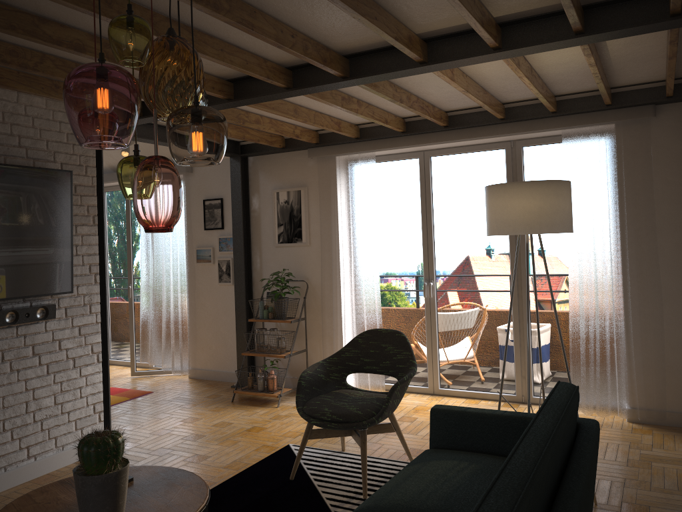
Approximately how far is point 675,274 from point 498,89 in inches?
73.5

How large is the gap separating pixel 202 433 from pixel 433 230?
8.63ft

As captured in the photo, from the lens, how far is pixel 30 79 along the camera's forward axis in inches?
136

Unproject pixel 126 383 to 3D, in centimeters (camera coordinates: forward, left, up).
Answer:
(637, 232, -165)

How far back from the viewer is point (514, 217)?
122 inches

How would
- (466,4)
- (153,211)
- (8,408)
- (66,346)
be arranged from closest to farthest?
(153,211) < (466,4) < (8,408) < (66,346)

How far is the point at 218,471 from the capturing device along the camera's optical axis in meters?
3.77

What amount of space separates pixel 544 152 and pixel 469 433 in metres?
2.89

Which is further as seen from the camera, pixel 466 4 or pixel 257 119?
pixel 257 119

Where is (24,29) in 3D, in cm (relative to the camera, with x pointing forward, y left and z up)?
(256, 137, 87)

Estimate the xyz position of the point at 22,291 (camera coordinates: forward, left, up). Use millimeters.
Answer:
(3710, 2004, -382)

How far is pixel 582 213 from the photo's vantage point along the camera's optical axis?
454cm

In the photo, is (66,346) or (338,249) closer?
(66,346)

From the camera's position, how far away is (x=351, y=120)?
5171 mm

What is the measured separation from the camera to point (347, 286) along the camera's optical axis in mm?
5526

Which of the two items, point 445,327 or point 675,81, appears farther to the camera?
point 445,327

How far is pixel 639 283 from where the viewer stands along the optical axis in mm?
4391

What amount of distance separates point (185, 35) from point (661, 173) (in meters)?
3.50

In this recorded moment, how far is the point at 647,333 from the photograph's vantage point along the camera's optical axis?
172 inches

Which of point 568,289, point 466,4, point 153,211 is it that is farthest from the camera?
point 568,289

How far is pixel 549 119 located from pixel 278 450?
3219mm

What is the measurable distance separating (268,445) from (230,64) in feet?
8.77

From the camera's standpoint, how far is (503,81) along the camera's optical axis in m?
4.07
